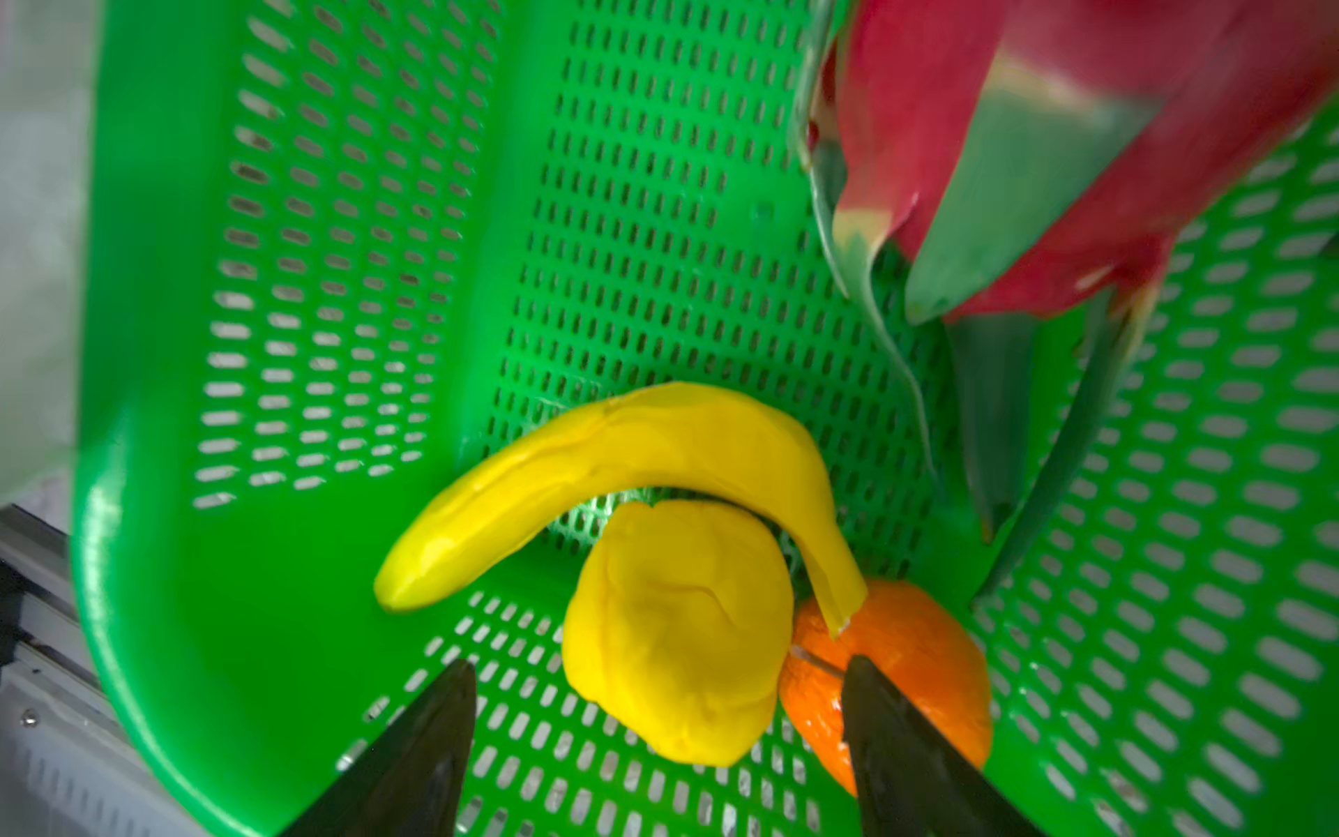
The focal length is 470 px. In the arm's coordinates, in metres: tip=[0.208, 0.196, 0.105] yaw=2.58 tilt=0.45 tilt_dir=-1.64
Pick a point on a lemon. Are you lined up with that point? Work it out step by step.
Lemon: at (674, 579)
Where the gripper would land: (676, 619)
Error right in the image: about -0.001 m
Error up in the image: about 0.008 m
Image right, in the arm's axes = (cos(yaw), sin(yaw)) = (cos(2.58), sin(2.58)) = (-0.846, 0.533)
Image up, in the arm's axes = (-sin(yaw), cos(yaw)) = (-0.533, -0.846)
Move = error right * image right + error up * image up = -0.001 * (-0.846, 0.533) + 0.008 * (-0.533, -0.846) = (-0.003, -0.007) m
New position = tip + move = (0.208, 0.196) + (-0.003, -0.007) = (0.205, 0.189) m
Distance to move = sqrt((-0.003)^2 + (-0.007)^2) = 0.008 m
Lined up (within 0.02 m)? 0.008 < 0.02, so yes
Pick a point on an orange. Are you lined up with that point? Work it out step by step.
Orange: at (921, 653)
Where the gripper would land: (676, 619)
Error right in the image: about 0.066 m
Error up in the image: about -0.014 m
Image right, in the arm's axes = (cos(yaw), sin(yaw)) = (cos(2.58), sin(2.58)) = (-0.846, 0.533)
Image up, in the arm's axes = (-sin(yaw), cos(yaw)) = (-0.533, -0.846)
Move = error right * image right + error up * image up = 0.066 * (-0.846, 0.533) + (-0.014) * (-0.533, -0.846) = (-0.048, 0.047) m
New position = tip + move = (0.208, 0.196) + (-0.048, 0.047) = (0.160, 0.243) m
Distance to move = sqrt((-0.048)^2 + 0.047^2) = 0.067 m
Lined up (within 0.02 m)? 0.067 >= 0.02, so no
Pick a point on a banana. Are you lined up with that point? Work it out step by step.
Banana: at (653, 434)
Where the gripper would land: (676, 619)
Error right in the image: about -0.012 m
Error up in the image: about 0.041 m
Image right, in the arm's axes = (cos(yaw), sin(yaw)) = (cos(2.58), sin(2.58)) = (-0.846, 0.533)
Image up, in the arm's axes = (-sin(yaw), cos(yaw)) = (-0.533, -0.846)
Move = error right * image right + error up * image up = -0.012 * (-0.846, 0.533) + 0.041 * (-0.533, -0.846) = (-0.012, -0.041) m
New position = tip + move = (0.208, 0.196) + (-0.012, -0.041) = (0.196, 0.155) m
Distance to move = sqrt((-0.012)^2 + (-0.041)^2) = 0.043 m
Lined up (within 0.02 m)? 0.043 >= 0.02, so no
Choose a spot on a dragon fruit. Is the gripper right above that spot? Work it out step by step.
Dragon fruit: at (1015, 145)
Where the gripper would land: (676, 619)
Error right in the image: about 0.062 m
Error up in the image: about 0.092 m
Image right, in the arm's axes = (cos(yaw), sin(yaw)) = (cos(2.58), sin(2.58)) = (-0.846, 0.533)
Image up, in the arm's axes = (-sin(yaw), cos(yaw)) = (-0.533, -0.846)
Move = error right * image right + error up * image up = 0.062 * (-0.846, 0.533) + 0.092 * (-0.533, -0.846) = (-0.101, -0.045) m
New position = tip + move = (0.208, 0.196) + (-0.101, -0.045) = (0.107, 0.151) m
Distance to move = sqrt((-0.101)^2 + (-0.045)^2) = 0.111 m
Lined up (within 0.02 m)? 0.111 >= 0.02, so no
